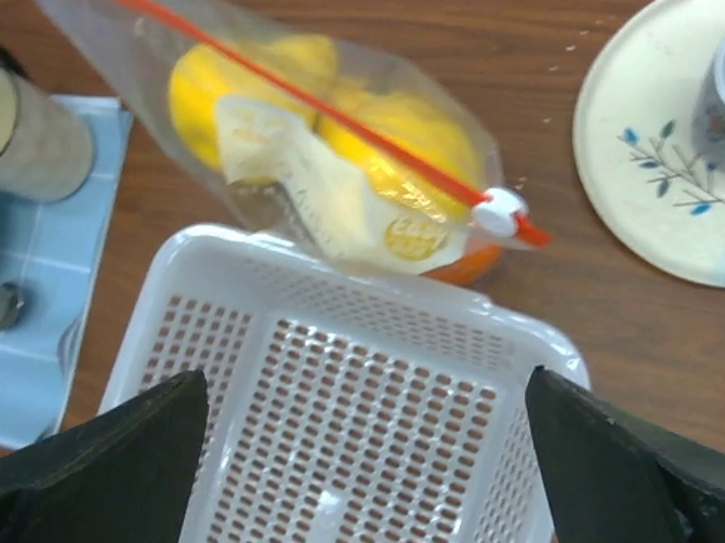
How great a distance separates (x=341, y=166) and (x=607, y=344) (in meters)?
0.241

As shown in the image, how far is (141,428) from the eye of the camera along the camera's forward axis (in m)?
0.105

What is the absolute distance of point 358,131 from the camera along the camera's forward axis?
20.6 centimetres

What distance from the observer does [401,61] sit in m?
0.433

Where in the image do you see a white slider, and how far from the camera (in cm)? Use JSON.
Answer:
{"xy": [500, 214], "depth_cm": 19.3}

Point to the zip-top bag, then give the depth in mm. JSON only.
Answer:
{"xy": [315, 138], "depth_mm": 242}

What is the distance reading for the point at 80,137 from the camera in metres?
0.497

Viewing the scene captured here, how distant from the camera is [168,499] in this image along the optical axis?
0.386 ft

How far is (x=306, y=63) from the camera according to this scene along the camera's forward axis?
0.952 ft

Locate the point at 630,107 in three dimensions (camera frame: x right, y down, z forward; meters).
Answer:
(0.181, -0.110, 0.397)

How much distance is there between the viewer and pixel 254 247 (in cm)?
35.0

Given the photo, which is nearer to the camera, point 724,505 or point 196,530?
point 724,505

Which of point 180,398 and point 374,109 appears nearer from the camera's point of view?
point 180,398

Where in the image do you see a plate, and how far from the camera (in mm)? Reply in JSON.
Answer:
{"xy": [656, 168], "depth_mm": 386}

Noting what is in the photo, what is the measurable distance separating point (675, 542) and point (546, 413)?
56 mm

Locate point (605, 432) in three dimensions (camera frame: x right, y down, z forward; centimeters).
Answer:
(4.1, 2.7, 9.7)

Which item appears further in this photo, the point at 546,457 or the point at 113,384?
the point at 113,384

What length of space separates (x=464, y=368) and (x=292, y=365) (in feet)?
0.430

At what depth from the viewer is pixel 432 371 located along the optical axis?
0.406 metres

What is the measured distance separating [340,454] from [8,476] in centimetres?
35.1
